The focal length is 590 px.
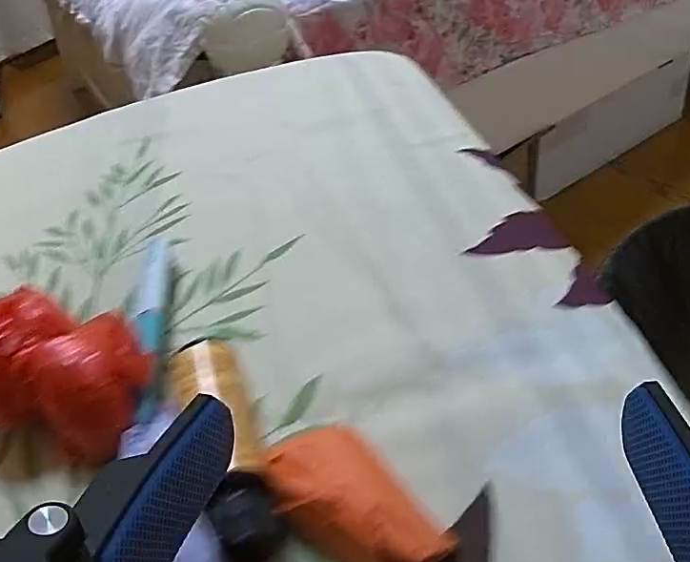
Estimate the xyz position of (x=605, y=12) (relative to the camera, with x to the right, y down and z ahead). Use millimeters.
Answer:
(462, -485, 903)

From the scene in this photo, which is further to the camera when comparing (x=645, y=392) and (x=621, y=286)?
(x=621, y=286)

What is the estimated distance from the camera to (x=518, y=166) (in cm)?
107.9

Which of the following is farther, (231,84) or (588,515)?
(231,84)

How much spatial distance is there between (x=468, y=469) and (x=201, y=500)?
0.302 feet

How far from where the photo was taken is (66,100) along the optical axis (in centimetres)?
202.3

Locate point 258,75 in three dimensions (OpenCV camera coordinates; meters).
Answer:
(-0.062, -0.139, 0.382)

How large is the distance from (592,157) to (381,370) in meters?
1.205

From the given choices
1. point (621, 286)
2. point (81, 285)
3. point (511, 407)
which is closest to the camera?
point (511, 407)

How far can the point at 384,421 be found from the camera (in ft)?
0.608

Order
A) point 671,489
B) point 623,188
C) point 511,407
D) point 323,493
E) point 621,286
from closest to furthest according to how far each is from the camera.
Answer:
point 671,489
point 323,493
point 511,407
point 621,286
point 623,188

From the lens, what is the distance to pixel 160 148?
12.86 inches

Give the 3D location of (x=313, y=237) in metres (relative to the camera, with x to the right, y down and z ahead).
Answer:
(-0.014, -0.019, 0.254)

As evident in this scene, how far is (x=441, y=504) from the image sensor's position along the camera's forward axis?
0.163 meters

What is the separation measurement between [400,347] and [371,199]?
8.8 cm

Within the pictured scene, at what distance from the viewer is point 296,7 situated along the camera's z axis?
59.4 centimetres

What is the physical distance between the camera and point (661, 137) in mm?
1343

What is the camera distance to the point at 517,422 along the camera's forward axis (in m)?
0.180

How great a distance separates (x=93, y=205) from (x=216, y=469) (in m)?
0.224

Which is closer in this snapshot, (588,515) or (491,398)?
(588,515)

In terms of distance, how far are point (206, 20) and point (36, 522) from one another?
54.9 centimetres

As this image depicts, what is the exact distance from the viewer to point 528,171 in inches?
43.78

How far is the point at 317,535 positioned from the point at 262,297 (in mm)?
104
